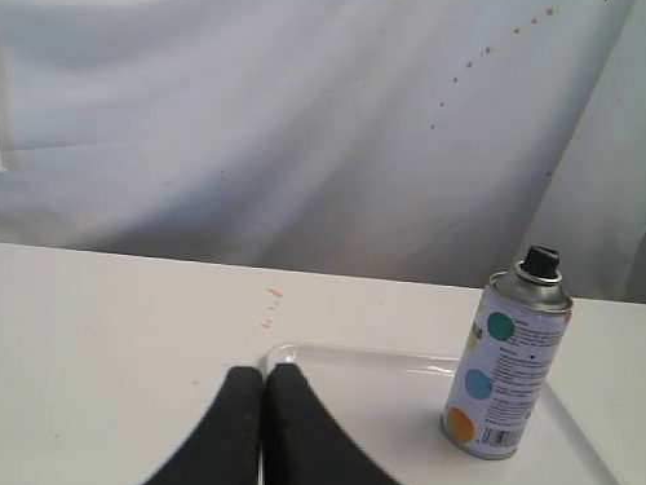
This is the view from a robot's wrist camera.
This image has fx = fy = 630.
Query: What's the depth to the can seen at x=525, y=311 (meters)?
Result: 0.457
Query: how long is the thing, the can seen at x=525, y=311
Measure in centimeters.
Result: 17.1
